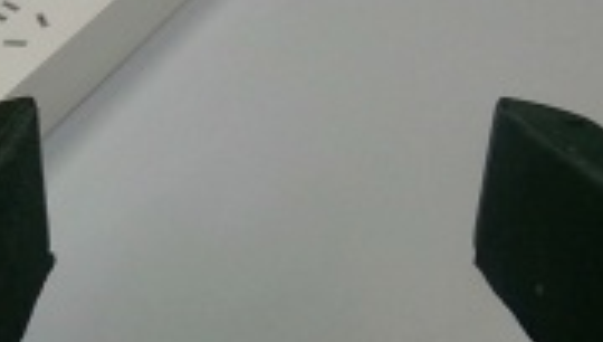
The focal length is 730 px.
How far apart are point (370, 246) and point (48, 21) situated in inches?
5.22

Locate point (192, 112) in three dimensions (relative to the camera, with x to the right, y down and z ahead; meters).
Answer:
(-0.041, -0.022, 0.268)

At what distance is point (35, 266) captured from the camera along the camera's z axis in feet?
0.326

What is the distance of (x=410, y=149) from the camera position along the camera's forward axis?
266mm

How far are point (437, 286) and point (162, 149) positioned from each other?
0.104 meters

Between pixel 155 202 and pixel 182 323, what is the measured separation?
0.045 m

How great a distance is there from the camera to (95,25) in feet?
0.817

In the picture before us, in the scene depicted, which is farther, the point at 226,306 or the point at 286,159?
the point at 286,159

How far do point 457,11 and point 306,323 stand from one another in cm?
16.2

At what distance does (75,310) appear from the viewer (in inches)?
8.39

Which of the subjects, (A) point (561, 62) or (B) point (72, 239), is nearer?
(B) point (72, 239)

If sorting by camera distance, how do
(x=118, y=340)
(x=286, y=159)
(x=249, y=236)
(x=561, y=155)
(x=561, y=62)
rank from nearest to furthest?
(x=561, y=155)
(x=118, y=340)
(x=249, y=236)
(x=286, y=159)
(x=561, y=62)

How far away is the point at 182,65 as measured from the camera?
282 mm

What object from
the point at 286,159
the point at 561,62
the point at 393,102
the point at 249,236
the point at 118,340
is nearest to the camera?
the point at 118,340

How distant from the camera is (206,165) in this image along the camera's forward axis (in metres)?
0.253

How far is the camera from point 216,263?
0.751 feet

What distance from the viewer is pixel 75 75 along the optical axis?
9.87 inches

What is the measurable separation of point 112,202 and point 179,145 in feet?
0.110

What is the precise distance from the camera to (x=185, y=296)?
0.220 meters

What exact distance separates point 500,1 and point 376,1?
5.3 centimetres

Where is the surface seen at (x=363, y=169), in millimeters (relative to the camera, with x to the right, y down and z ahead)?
(21, -1, 258)

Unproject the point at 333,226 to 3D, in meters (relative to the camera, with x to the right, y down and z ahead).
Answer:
(0.010, 0.018, 0.242)

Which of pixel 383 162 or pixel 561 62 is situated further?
pixel 561 62
